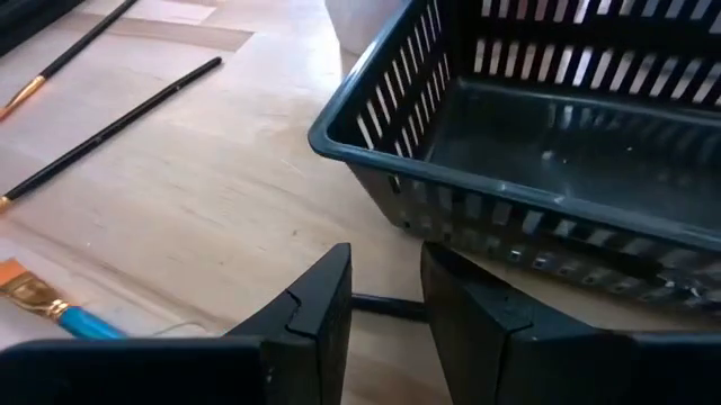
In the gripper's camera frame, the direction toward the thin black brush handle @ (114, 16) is up.
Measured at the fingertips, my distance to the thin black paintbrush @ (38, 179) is 20.4cm.
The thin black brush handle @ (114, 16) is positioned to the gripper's left.
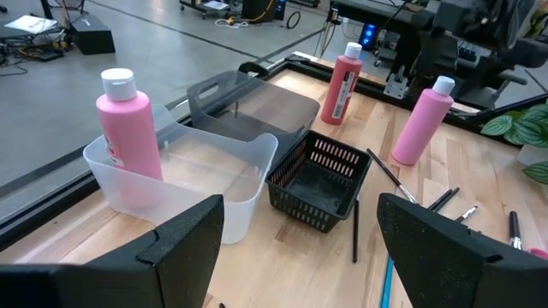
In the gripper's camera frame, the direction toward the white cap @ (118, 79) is up.
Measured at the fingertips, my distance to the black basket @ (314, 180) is 33.8cm.
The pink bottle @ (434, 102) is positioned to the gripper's right.
